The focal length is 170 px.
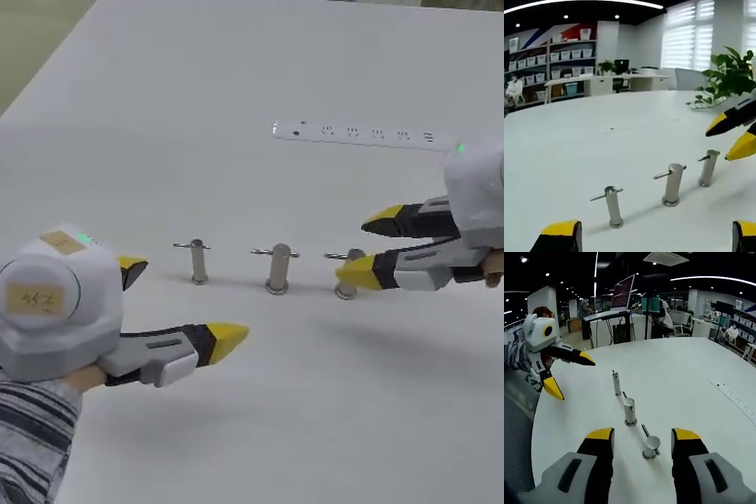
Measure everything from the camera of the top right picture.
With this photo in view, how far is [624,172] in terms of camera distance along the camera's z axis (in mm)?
300

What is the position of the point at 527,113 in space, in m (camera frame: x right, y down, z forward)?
(-0.541, -0.085, 0.756)

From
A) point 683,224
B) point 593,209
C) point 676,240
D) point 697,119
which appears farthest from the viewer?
point 697,119

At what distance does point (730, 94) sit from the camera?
0.678m

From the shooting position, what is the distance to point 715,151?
0.782 ft

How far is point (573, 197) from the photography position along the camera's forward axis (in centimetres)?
23.7

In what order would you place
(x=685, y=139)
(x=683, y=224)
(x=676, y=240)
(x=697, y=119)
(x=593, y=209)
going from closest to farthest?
(x=676, y=240)
(x=683, y=224)
(x=593, y=209)
(x=685, y=139)
(x=697, y=119)

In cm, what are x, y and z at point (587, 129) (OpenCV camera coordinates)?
(-13.2, 0.9, 49.9)

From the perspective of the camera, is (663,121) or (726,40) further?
(726,40)

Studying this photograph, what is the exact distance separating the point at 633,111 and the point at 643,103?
15.9 centimetres

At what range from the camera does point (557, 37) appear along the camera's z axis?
161.09 inches

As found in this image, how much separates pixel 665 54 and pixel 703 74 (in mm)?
3559

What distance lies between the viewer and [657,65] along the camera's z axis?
14.196ft

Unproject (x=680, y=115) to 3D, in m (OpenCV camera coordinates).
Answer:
(0.201, -0.043, 0.640)

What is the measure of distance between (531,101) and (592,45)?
2.407m

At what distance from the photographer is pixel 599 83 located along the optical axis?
2.712m

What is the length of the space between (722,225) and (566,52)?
507.9 cm

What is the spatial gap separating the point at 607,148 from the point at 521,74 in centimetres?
502.4

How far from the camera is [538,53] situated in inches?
160.24

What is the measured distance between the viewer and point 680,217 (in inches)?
7.66

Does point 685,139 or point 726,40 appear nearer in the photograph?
point 685,139

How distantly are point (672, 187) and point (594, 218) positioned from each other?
0.117 m
